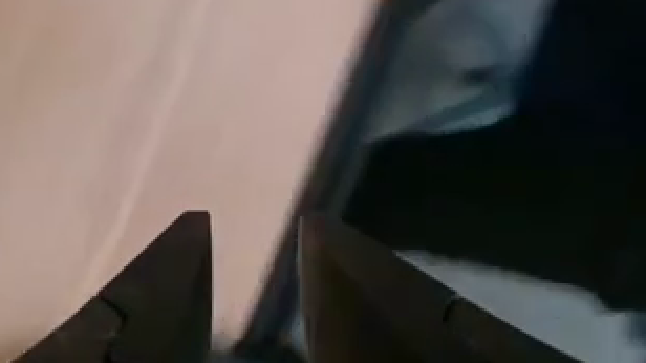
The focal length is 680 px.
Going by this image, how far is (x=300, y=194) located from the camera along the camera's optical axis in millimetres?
253

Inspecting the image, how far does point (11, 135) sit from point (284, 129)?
0.309 ft

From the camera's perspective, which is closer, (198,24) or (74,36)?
(74,36)

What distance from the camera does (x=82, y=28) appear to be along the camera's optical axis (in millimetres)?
190

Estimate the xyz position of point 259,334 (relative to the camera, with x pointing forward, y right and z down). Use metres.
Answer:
(0.262, -0.025, 0.058)

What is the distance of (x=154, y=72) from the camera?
207 millimetres

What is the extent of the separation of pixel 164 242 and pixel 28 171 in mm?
122

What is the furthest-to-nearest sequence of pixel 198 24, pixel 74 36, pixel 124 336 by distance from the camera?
pixel 198 24, pixel 74 36, pixel 124 336

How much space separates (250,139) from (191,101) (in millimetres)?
27

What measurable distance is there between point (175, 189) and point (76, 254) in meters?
0.038

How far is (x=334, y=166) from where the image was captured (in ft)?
0.841

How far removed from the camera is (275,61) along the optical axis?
0.231 m

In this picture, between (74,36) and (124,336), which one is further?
(74,36)

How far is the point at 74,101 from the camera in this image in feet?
0.640

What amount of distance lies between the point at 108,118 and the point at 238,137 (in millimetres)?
47

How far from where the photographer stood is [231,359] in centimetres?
24.9

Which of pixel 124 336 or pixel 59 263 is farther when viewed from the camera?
pixel 59 263

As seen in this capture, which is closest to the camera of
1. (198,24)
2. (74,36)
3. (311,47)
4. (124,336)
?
(124,336)

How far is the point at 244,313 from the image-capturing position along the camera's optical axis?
0.837 feet

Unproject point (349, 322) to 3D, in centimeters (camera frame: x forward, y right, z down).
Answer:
(8.2, 0.3, 1.6)

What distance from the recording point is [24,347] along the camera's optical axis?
0.684ft

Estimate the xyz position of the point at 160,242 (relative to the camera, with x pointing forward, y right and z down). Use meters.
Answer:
(0.091, -0.022, 0.008)

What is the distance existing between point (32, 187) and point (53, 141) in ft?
0.051
